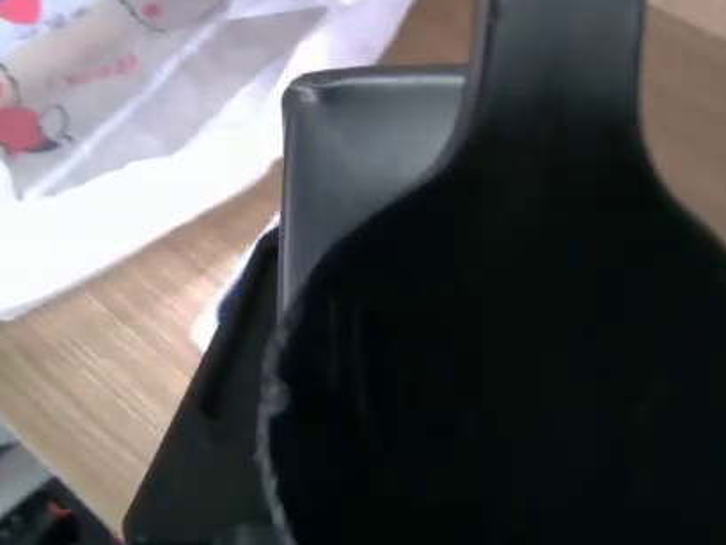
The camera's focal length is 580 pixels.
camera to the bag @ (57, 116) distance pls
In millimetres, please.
393 millimetres

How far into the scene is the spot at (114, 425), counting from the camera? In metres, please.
0.320 metres

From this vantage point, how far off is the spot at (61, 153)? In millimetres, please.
384 millimetres

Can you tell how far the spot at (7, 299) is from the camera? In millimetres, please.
318 millimetres

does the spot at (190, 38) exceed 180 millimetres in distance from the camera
Yes

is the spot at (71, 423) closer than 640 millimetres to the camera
Yes

